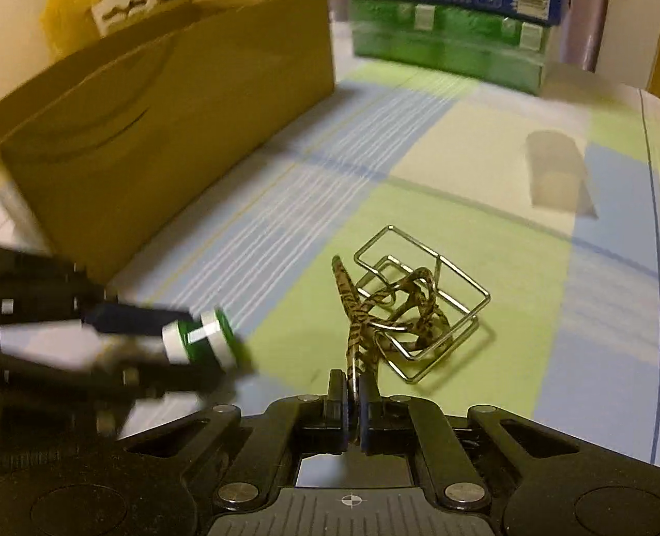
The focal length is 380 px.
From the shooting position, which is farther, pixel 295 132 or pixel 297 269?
pixel 295 132

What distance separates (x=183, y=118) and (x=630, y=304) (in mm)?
330

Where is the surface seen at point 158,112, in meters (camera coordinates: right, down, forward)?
(-0.119, -0.107, 0.233)

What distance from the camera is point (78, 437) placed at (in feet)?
0.316

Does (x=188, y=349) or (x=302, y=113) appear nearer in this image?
(x=188, y=349)

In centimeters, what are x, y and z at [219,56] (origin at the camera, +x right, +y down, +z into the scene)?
(-8.6, -16.2, 25.7)

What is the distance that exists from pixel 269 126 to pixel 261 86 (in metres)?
0.042

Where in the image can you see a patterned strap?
(355, 329)

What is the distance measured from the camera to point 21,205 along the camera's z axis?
0.558ft

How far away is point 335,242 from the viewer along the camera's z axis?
0.249 m

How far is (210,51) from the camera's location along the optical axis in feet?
0.808

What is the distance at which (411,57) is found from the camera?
0.448m

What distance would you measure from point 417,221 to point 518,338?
4.14 inches

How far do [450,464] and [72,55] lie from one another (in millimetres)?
475

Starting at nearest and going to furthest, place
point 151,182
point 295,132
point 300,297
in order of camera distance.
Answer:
point 300,297, point 151,182, point 295,132

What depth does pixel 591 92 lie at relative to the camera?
1.333 feet

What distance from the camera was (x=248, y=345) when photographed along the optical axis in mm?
201

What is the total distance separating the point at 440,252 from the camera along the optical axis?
0.234 m
